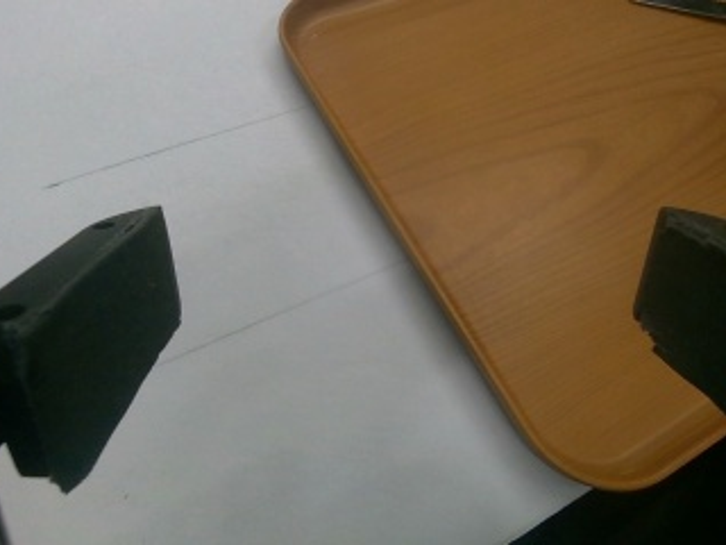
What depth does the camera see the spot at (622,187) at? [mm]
Around 224 millimeters.

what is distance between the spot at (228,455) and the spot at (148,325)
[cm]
Around 10.1 centimeters.

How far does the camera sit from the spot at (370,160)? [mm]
Around 220 millimeters.

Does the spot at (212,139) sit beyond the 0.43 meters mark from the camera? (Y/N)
N.

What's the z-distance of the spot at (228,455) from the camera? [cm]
Around 16.8 centimeters.

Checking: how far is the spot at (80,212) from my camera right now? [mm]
Around 201 millimeters.

